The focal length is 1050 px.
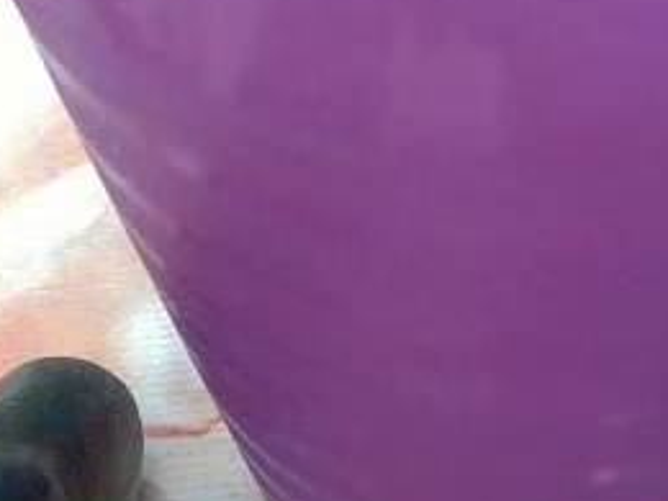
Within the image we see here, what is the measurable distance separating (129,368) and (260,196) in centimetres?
7.6

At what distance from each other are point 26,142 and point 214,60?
0.121 metres

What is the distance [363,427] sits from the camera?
0.211ft

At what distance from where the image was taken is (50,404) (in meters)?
0.086

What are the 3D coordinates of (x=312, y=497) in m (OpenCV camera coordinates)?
(-0.002, 0.018, 0.078)

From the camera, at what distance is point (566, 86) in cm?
4.8

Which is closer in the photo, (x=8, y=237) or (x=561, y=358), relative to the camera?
(x=561, y=358)

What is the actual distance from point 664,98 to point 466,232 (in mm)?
12

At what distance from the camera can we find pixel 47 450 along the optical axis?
0.258 ft

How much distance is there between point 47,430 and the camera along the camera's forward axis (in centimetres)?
8.2

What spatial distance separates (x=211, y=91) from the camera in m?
0.055

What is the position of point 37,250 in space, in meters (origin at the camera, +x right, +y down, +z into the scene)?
(-0.040, 0.000, 0.147)

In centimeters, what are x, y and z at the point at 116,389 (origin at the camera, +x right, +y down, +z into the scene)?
(-1.9, 1.2, 9.5)

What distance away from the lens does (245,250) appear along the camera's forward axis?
2.34 inches

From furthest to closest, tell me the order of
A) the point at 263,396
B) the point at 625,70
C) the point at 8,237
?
the point at 8,237 → the point at 263,396 → the point at 625,70

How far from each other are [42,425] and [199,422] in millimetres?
39

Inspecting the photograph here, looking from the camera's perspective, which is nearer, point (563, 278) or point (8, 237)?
point (563, 278)

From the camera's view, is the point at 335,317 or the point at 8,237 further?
the point at 8,237

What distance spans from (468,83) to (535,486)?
0.027 m

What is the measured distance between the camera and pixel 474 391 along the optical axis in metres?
0.058

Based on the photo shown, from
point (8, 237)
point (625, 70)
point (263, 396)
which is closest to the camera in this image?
point (625, 70)

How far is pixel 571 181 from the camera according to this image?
5.1 cm
